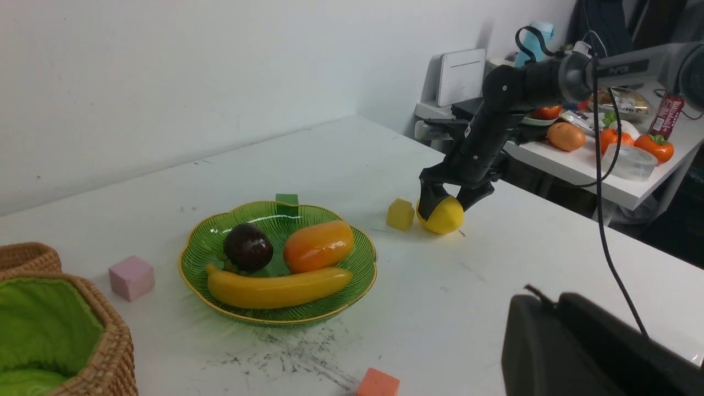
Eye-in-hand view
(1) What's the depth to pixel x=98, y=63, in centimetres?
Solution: 69.5 centimeters.
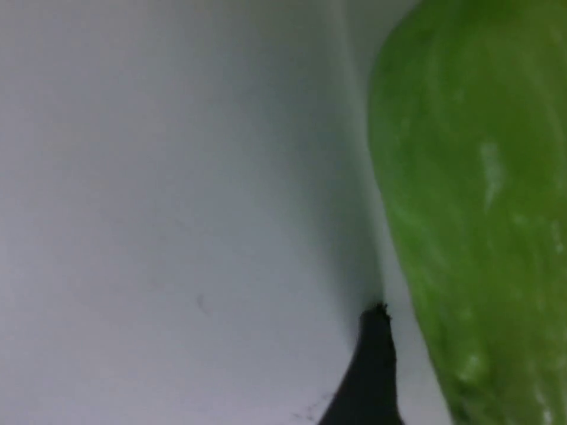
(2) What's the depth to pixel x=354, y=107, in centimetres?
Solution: 10.6 centimeters.
